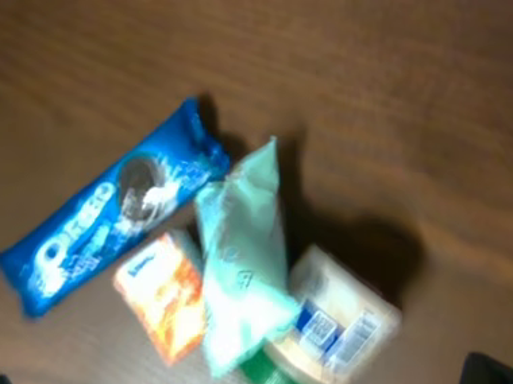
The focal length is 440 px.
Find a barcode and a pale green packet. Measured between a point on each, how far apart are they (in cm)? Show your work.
Barcode: pixel (359, 332), depth ≈ 22.6 cm
Pale green packet: pixel (251, 307), depth ≈ 22.6 cm
Difference across the image ≈ 5.7 cm
Depth difference = 22.6 - 22.6 = 0.0 cm
Total distance = √(difference across the image² + depth difference²) = √(5.7² + 0.0²) = 5.7 cm
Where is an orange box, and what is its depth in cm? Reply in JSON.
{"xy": [158, 276], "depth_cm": 29.3}
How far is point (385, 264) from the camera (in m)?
0.28
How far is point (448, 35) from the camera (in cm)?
26.5
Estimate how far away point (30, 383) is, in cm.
35.7
